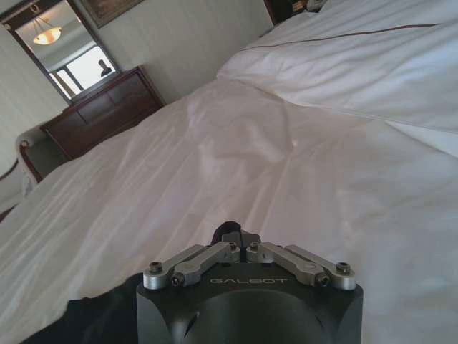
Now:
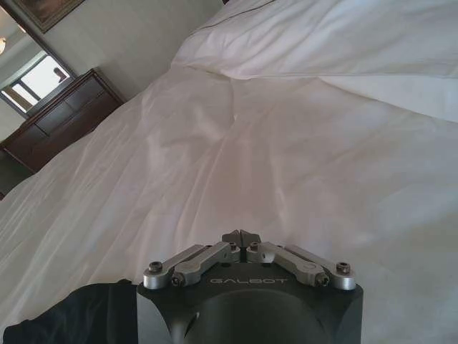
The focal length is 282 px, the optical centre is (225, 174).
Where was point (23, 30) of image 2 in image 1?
[80, 22]
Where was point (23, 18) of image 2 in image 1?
[83, 13]
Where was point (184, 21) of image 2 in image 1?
[230, 31]
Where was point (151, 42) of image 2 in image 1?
[195, 48]
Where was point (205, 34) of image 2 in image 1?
[260, 54]
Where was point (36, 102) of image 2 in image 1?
[80, 90]
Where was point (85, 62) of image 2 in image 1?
[131, 59]
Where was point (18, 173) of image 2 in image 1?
[54, 155]
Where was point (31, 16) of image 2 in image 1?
[90, 11]
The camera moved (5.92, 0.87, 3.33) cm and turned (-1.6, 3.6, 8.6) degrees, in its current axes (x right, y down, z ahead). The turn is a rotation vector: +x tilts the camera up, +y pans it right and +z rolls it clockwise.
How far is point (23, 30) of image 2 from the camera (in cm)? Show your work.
Same point in image 1: (80, 22)
Lens distortion: small
Without the rotation = (80, 22) rotated by (1.6, -3.6, -8.6) degrees = (31, 32)
Disparity in x = 31 − 23 = 8 px, too small to triangulate
Estimated depth ≈ 264.2 cm
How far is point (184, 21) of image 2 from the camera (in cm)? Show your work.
Same point in image 1: (230, 31)
Lens distortion: small
Without the rotation = (230, 31) rotated by (1.6, -3.6, -8.6) degrees = (190, 23)
Disparity in x = 190 − 184 = 6 px, too small to triangulate
Estimated depth ≈ 307.5 cm
